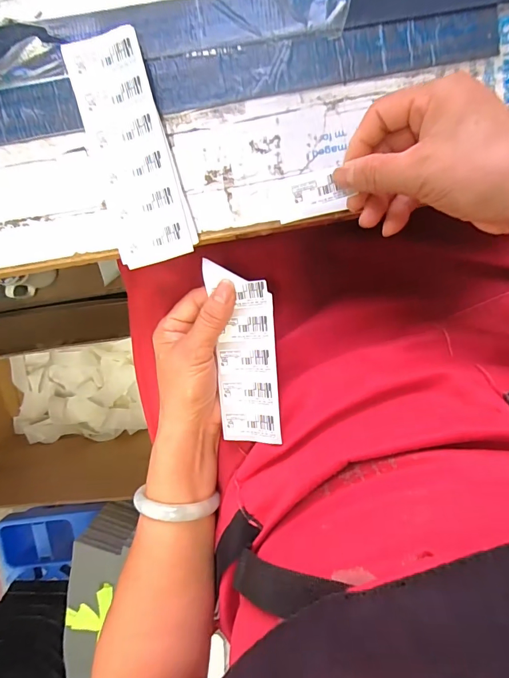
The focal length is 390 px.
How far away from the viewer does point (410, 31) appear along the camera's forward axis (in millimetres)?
272

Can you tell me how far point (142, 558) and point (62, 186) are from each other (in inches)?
11.42

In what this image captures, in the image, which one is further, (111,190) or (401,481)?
(111,190)

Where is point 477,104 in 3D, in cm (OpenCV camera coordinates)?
(11.7, -12.4, 20.4)

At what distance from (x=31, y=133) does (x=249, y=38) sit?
175 millimetres

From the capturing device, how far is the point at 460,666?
14.3 centimetres

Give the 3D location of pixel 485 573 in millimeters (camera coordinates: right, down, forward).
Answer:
(92, 94, 155)

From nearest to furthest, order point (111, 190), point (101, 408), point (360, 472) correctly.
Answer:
point (360, 472) < point (111, 190) < point (101, 408)

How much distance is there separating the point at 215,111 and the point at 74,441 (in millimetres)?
970

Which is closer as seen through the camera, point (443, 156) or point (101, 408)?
point (443, 156)

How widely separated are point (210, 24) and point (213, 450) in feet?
1.062

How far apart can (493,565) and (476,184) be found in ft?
0.593

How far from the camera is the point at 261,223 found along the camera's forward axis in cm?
29.4

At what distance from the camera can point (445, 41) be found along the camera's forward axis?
0.894 ft

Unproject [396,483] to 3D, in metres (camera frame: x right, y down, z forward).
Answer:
(0.085, 0.086, 0.231)

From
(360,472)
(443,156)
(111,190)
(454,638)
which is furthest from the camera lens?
(111,190)

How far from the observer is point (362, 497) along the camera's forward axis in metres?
0.238

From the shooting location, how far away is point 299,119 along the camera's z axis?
0.930ft

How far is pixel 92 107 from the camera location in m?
0.274

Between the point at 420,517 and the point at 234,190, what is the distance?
0.811 feet

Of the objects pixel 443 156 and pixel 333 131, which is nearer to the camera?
pixel 443 156

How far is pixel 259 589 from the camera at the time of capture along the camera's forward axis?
0.229 meters

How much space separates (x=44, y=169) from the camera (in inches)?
11.45
